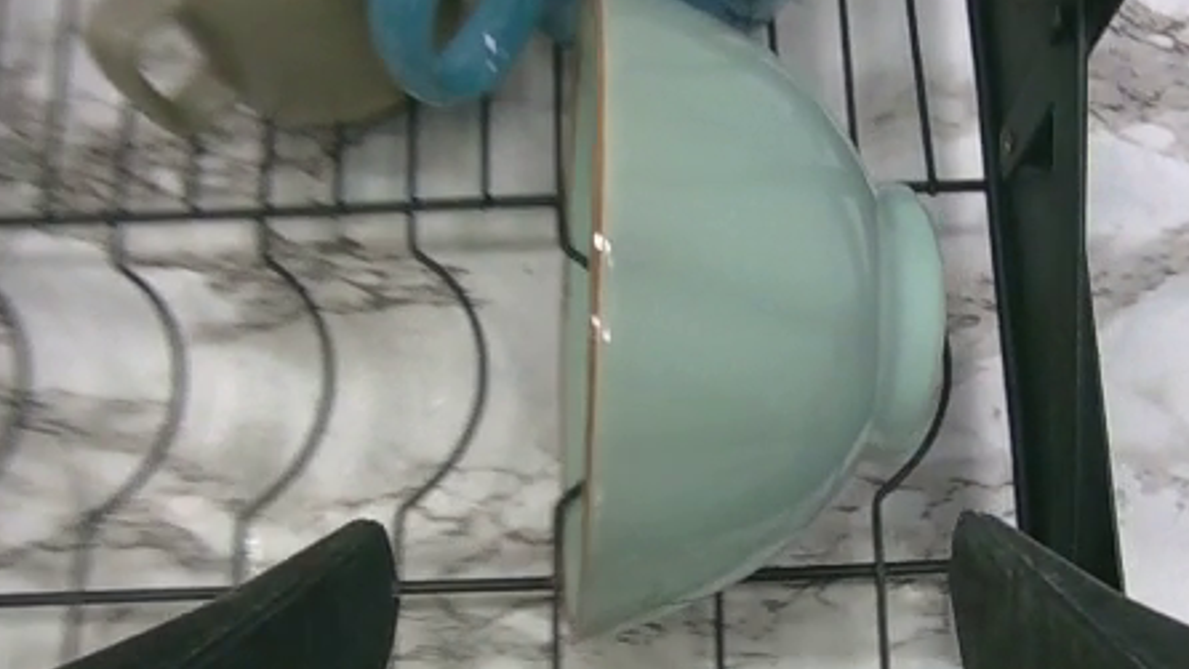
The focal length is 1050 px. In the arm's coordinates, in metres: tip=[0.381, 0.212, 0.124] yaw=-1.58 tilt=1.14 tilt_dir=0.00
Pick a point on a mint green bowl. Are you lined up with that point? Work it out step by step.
Mint green bowl: at (753, 331)
Spot straight below the gripper: (673, 554)
Gap right in the image: about 0.013 m
Gap up in the image: about 0.030 m
Image right, in the arm's axes = (cos(yaw), sin(yaw)) = (cos(-1.58), sin(-1.58)) = (-0.009, -1.000)
Image up, in the arm's axes = (-sin(yaw), cos(yaw)) = (1.000, -0.009)
Move = gap right * image right + gap up * image up = 0.013 * (-0.009, -1.000) + 0.030 * (1.000, -0.009) = (0.030, -0.013) m
Target = tip + move = (0.381, 0.212) + (0.030, -0.013) = (0.411, 0.199) m
Length of the move = sqrt(0.030^2 + (-0.013)^2) = 0.033 m
Lined up (within 0.02 m)? 0.033 >= 0.02, so no
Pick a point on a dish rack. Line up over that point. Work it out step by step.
Dish rack: at (25, 206)
Spot straight below the gripper: (673, 554)
Gap right in the image: about -0.176 m
Gap up in the image: about 0.104 m
Image right, in the arm's axes = (cos(yaw), sin(yaw)) = (cos(-1.58), sin(-1.58)) = (-0.009, -1.000)
Image up, in the arm's axes = (-sin(yaw), cos(yaw)) = (1.000, -0.009)
Move = gap right * image right + gap up * image up = -0.176 * (-0.009, -1.000) + 0.104 * (1.000, -0.009) = (0.106, 0.175) m
Target = tip + move = (0.381, 0.212) + (0.106, 0.175) = (0.487, 0.387) m
Length of the move = sqrt(0.106^2 + 0.175^2) = 0.205 m
Lined up already (within 0.02 m)? 0.205 >= 0.02, so no
